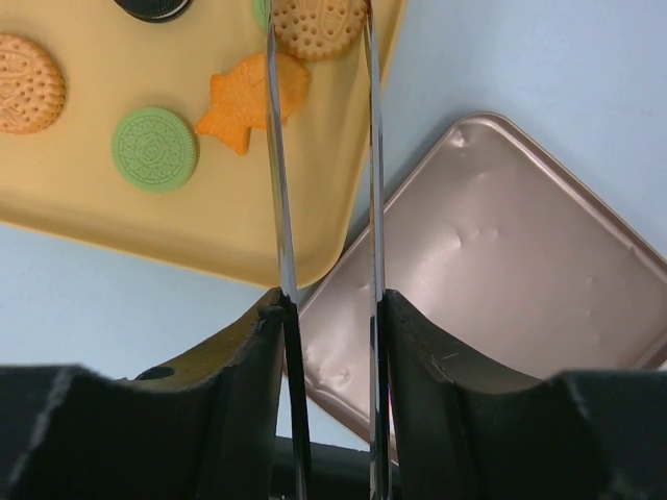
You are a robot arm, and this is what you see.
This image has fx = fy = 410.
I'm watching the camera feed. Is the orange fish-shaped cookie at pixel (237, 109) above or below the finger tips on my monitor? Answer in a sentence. The orange fish-shaped cookie at pixel (237, 109) appears above the finger tips in the picture.
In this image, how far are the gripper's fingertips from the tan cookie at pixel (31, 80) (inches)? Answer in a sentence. From the fingertips, the distance to the tan cookie at pixel (31, 80) comes to 7.6 in.
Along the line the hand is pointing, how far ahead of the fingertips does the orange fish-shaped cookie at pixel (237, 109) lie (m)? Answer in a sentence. The forward distance from the fingertips along the approach axis to the orange fish-shaped cookie at pixel (237, 109) is 0.101 m.
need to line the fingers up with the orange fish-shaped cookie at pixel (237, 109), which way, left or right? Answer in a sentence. To line up with the orange fish-shaped cookie at pixel (237, 109), the gripper must shift left.
